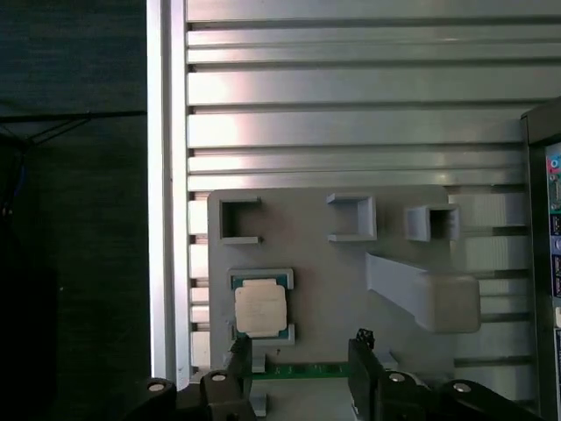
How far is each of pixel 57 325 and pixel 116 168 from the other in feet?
1.825

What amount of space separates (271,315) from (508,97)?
0.973ft

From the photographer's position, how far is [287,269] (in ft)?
0.982

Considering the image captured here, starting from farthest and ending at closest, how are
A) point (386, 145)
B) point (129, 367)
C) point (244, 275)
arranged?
point (129, 367), point (386, 145), point (244, 275)

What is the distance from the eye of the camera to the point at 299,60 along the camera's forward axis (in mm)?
323

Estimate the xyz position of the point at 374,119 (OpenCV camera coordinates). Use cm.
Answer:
(8.8, -8.9, 32.2)

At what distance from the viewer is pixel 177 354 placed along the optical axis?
31.6 cm

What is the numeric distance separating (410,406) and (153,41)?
0.349 m

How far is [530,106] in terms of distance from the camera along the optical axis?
321mm

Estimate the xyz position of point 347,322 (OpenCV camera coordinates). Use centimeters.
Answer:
(6.1, 9.6, 31.0)

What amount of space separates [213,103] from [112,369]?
3.692 ft

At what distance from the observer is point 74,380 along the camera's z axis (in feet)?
3.715

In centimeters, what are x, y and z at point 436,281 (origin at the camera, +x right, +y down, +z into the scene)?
(7.9, 3.3, 17.4)

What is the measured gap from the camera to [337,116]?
1.056ft

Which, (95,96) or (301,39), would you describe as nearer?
(301,39)

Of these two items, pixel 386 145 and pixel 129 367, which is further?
pixel 129 367

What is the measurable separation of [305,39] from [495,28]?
0.589 ft

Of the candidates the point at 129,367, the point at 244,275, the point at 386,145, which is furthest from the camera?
the point at 129,367

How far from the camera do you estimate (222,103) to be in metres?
0.322

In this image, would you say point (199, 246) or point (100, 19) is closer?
point (199, 246)

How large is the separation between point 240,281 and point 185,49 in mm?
221

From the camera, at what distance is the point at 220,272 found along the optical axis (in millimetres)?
312

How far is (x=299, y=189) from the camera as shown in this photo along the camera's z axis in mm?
314
